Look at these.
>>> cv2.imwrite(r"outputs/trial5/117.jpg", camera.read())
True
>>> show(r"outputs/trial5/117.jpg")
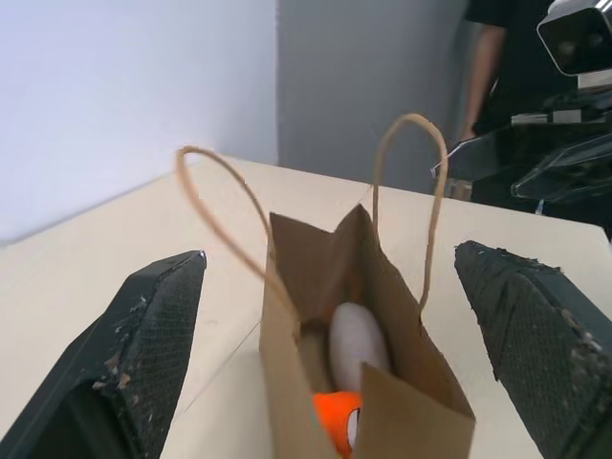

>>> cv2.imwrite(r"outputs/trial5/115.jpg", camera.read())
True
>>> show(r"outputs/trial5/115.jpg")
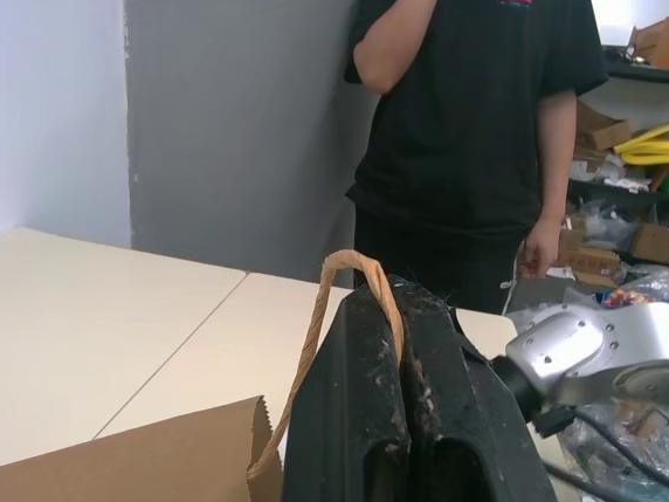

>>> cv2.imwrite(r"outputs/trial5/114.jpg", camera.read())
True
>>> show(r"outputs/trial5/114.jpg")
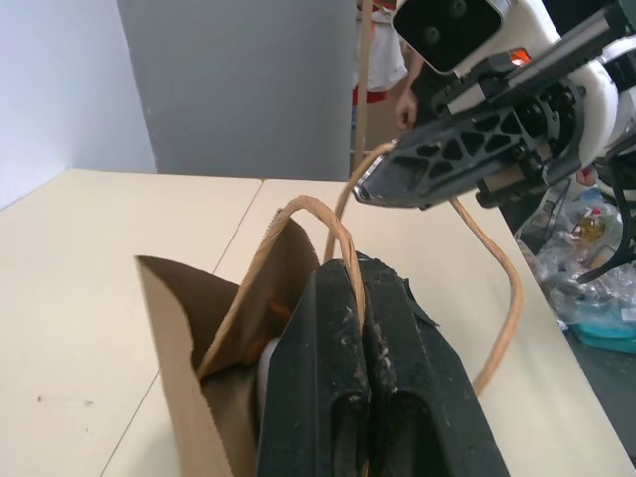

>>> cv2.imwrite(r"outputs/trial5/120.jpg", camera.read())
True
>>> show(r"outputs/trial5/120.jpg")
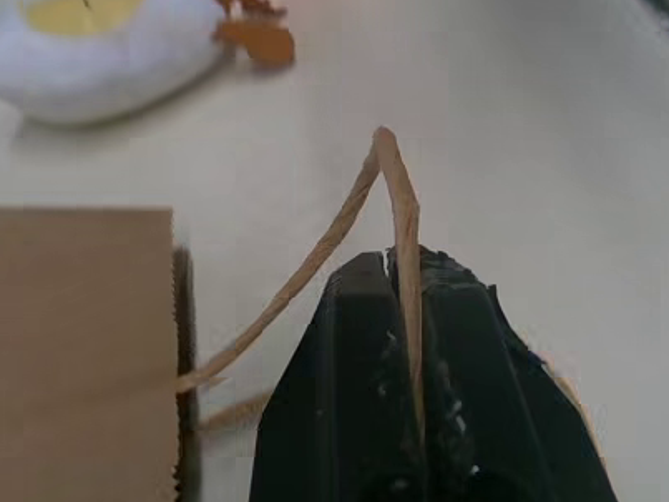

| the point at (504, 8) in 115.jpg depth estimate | 80.9 cm |
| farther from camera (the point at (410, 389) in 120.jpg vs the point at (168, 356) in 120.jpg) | the point at (168, 356) in 120.jpg |
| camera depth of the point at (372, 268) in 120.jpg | 8.0 cm |
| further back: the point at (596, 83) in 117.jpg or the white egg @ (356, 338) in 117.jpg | the white egg @ (356, 338) in 117.jpg |
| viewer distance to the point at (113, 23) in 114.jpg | 76.2 cm |
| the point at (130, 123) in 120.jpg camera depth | 25.7 cm |
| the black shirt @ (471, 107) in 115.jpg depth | 85.3 cm |
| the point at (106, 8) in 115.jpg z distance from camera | 77.2 cm |
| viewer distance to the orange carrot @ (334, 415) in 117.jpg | 24.5 cm |
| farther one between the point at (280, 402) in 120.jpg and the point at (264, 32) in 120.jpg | the point at (264, 32) in 120.jpg |
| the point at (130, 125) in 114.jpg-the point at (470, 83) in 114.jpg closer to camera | the point at (470, 83) in 114.jpg |
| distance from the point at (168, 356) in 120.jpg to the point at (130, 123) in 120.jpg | 13.1 cm |
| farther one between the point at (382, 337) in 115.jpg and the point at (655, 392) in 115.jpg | the point at (655, 392) in 115.jpg |
